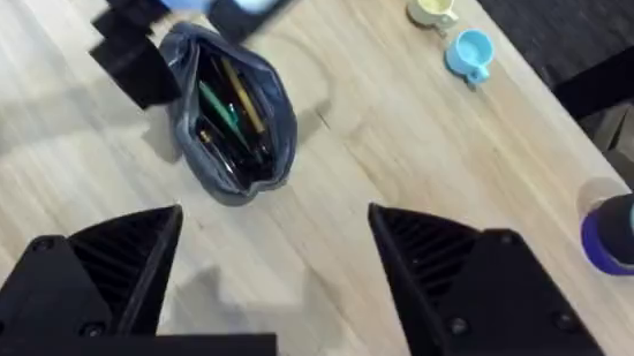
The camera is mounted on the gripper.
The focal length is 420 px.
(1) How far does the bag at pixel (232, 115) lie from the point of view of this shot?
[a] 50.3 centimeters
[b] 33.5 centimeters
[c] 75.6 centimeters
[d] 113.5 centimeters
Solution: [a] 50.3 centimeters
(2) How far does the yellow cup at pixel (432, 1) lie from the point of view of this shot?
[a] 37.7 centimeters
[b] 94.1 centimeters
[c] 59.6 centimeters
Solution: [c] 59.6 centimeters
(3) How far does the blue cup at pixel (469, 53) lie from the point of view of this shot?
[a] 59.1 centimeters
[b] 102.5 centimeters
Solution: [a] 59.1 centimeters
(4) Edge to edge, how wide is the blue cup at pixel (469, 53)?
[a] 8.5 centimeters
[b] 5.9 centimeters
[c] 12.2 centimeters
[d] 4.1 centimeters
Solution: [b] 5.9 centimeters
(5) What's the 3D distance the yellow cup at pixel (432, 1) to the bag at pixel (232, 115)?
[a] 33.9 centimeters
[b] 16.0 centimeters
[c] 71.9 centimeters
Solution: [a] 33.9 centimeters
